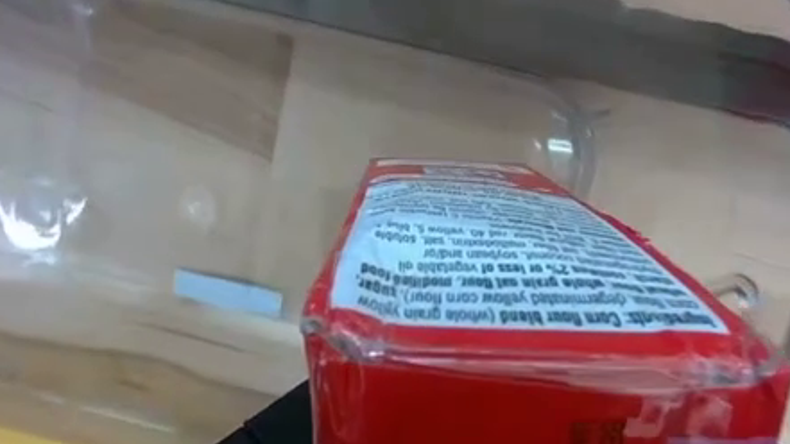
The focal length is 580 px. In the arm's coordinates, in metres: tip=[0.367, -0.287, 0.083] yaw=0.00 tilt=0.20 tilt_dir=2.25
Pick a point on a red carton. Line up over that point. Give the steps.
Red carton: pixel (534, 432)
Spot straight below the gripper: (477, 386)
Gap right in the picture ≈ 0.007 m
Gap up in the picture ≈ 0.017 m, after correcting for the viewing angle (in raw pixels, the point is below the landing spot)
Picture right, in the arm's axes = (cos(yaw), sin(yaw)) = (cos(0.00), sin(0.00)) = (1.000, 0.000)
Picture up, in the arm's axes = (-sin(yaw), cos(yaw)) = (0.000, 1.000)
Move = gap right · picture right + gap up · picture up = 0.007 · (1.000, 0.000) + 0.017 · (0.000, 1.000) = (0.007, 0.017) m
Goal = tip + move = (0.367, -0.287) + (0.007, 0.017) = (0.374, -0.270) m
Length of the move = √(0.007² + 0.017²) = 0.018 m
Lined up before moving (within 0.02 m)? 0.018 < 0.02, so yes
